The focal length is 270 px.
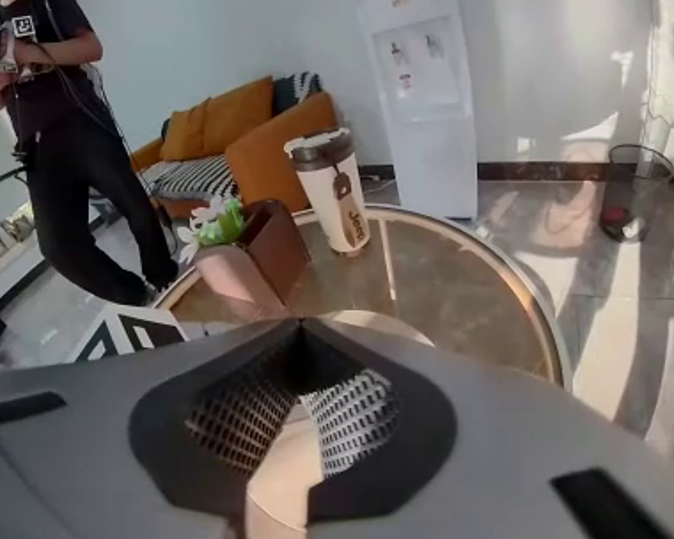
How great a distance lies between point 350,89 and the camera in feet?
3.482

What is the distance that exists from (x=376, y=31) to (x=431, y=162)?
1.600 ft

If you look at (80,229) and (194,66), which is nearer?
(80,229)

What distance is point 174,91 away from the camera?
145.1 cm

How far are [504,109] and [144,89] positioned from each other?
2.554m

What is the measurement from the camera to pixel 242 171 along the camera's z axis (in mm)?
840

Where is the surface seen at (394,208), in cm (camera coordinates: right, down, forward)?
(10.8, -11.0, 48.4)

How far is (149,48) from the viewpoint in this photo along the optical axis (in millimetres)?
1217

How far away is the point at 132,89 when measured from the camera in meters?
1.602

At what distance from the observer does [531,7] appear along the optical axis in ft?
1.765

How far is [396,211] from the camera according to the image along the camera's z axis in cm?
48.3

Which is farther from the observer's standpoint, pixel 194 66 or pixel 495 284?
pixel 194 66

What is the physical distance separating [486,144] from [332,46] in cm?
82.8

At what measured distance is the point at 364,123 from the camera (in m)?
1.177

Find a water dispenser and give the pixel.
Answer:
(419, 84)

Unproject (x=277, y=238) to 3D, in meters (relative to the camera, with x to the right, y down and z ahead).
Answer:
(-0.081, -0.041, 0.362)

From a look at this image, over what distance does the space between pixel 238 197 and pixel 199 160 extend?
0.707 m

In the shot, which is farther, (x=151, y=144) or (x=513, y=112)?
(x=151, y=144)
